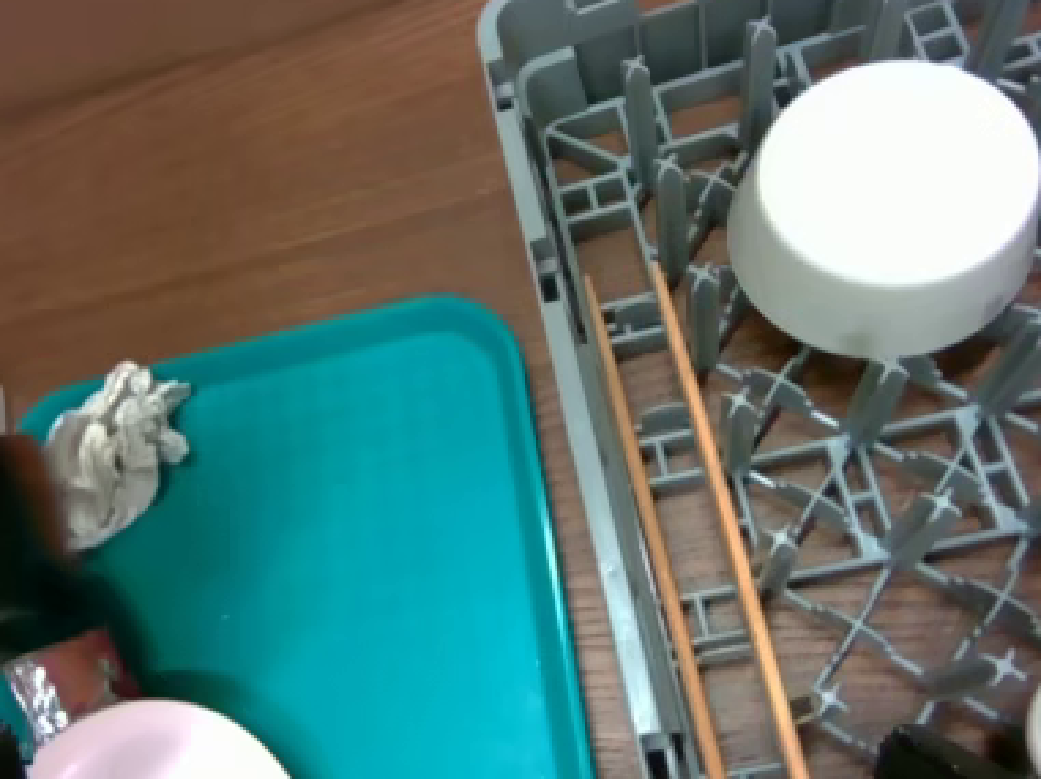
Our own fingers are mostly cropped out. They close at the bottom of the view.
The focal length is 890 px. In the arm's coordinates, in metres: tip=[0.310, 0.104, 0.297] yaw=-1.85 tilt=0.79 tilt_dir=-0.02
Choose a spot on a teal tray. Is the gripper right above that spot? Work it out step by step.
Teal tray: at (329, 569)
Going straight down, the gripper lands at: (631, 753)
Offset right in the picture ≈ -0.141 m
Offset up in the picture ≈ 0.084 m
Picture right, in the arm's axes = (cos(yaw), sin(yaw)) = (cos(-1.85), sin(-1.85)) = (-0.276, -0.961)
Picture up, in the arm's axes = (-sin(yaw), cos(yaw)) = (0.961, -0.276)
Move = offset right * picture right + offset up * picture up = -0.141 * (-0.276, -0.961) + 0.084 * (0.961, -0.276) = (0.120, 0.112) m
New position = tip + move = (0.310, 0.104) + (0.120, 0.112) = (0.430, 0.216) m
Length of the move = sqrt(0.120^2 + 0.112^2) = 0.164 m
Lined up (within 0.02 m)? 0.164 >= 0.02, so no
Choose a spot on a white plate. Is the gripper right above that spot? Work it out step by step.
White plate: at (165, 753)
Going straight down, the gripper lands at: (631, 753)
Offset right in the picture ≈ -0.215 m
Offset up in the picture ≈ -0.001 m
Picture right, in the arm's axes = (cos(yaw), sin(yaw)) = (cos(-1.85), sin(-1.85)) = (-0.276, -0.961)
Picture up, in the arm's axes = (-sin(yaw), cos(yaw)) = (0.961, -0.276)
Move = offset right * picture right + offset up * picture up = -0.215 * (-0.276, -0.961) + (-0.001) * (0.961, -0.276) = (0.058, 0.207) m
New position = tip + move = (0.310, 0.104) + (0.058, 0.207) = (0.368, 0.311) m
Length of the move = sqrt(0.058^2 + 0.207^2) = 0.215 m
Lined up (within 0.02 m)? 0.215 >= 0.02, so no
